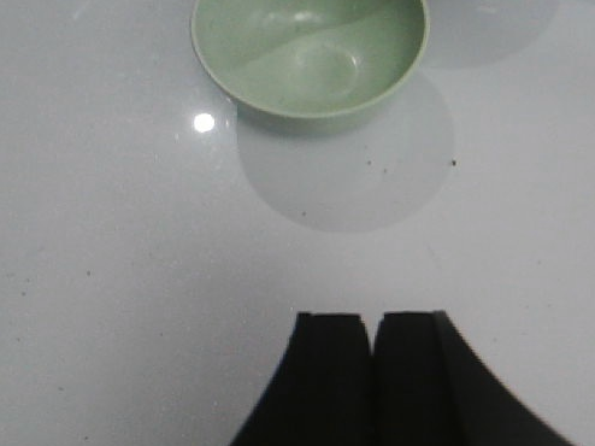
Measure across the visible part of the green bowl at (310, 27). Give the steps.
Actual size ~ 13.8 cm
Edges: (192, 26), (428, 26)
Apparent size = 428 - 192 = 236 px
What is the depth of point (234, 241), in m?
0.347
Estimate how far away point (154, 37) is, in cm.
40.8
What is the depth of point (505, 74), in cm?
40.5
